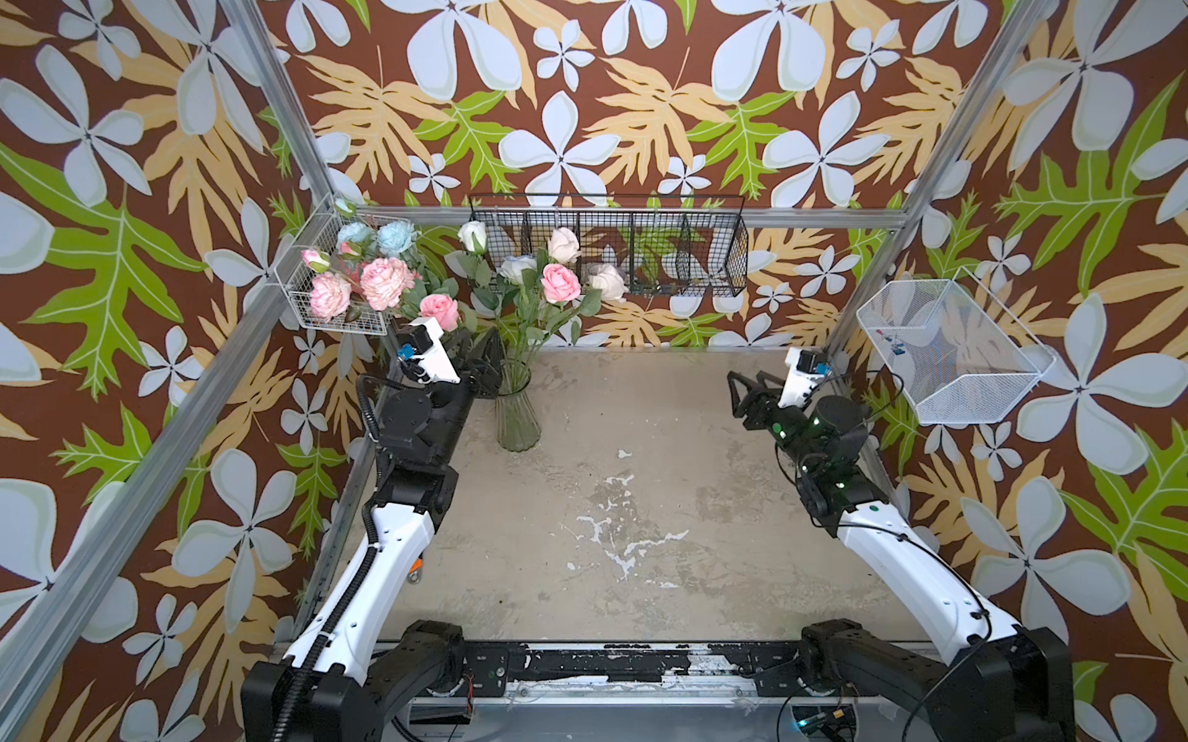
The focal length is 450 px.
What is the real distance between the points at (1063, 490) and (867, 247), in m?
0.617
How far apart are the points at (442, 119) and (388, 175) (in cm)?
16.7
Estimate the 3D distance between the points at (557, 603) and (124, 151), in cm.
87.7
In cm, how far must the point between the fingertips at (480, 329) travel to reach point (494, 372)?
7.6
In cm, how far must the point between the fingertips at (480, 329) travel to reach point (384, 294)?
13.7
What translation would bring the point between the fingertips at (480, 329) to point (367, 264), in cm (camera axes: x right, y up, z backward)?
-15.3, 8.7, 3.0
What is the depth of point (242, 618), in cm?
70.2
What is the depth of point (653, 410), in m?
1.105
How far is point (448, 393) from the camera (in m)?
0.605
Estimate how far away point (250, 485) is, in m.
0.735
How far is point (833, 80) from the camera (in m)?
0.776
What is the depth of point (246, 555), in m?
0.718
